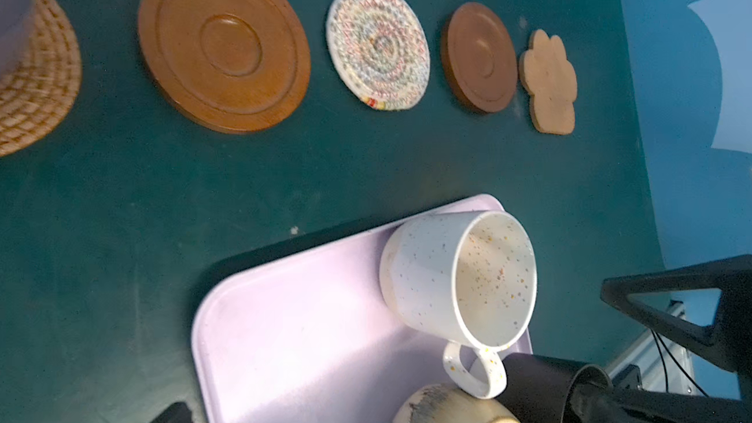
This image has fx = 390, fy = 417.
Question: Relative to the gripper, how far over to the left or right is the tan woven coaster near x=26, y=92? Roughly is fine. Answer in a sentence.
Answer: Lining my fingers up with the tan woven coaster near x=26, y=92 takes a sideways move of 7 inches to the left.

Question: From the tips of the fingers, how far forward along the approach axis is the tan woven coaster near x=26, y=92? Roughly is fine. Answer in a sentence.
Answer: In the gripper's forward direction, the gap from the tips to the tan woven coaster near x=26, y=92 measures 5 inches.

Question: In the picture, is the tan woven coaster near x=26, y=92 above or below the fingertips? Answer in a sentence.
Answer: In the picture, the tan woven coaster near x=26, y=92 is above the fingertips.

